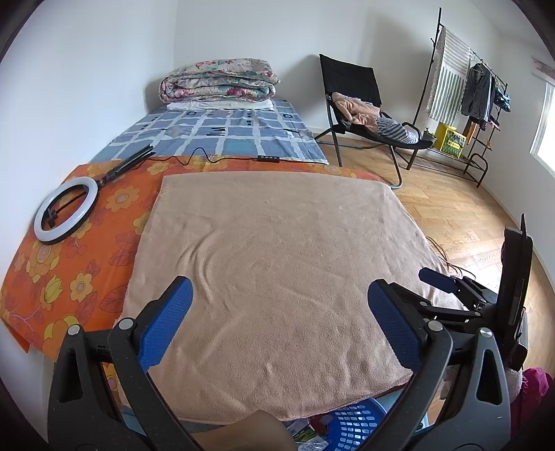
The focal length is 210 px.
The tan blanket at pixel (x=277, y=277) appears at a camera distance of 33.8 cm.
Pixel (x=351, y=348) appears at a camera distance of 26.1 cm.
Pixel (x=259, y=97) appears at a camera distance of 115.5 cm.
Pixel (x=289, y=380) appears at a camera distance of 22.1 cm.
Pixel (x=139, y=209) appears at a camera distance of 41.6 cm.
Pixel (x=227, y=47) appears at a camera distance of 126.7 cm.
